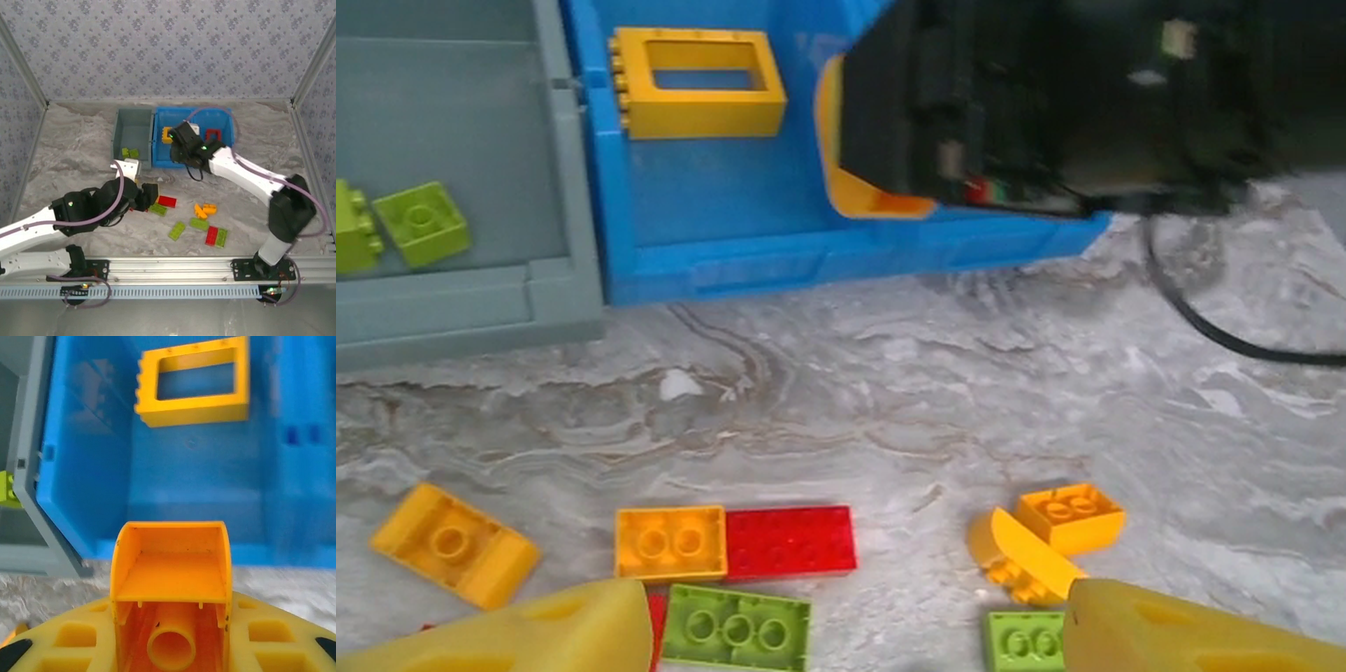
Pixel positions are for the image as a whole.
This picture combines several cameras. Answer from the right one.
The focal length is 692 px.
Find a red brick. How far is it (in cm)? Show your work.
Pixel: (789, 541)
Opposite edges: (726, 547), (852, 539)
Span in pixels = sqrt((852 - 726)^2 + (547 - 539)^2) = 126 px
Physical span: about 6.1 cm
Distance from the camera = focal length * physical span / span in pixels = 692 * 6.1 / 126 = 33.5 cm
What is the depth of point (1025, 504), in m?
0.37
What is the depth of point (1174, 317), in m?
0.49
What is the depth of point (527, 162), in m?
0.40
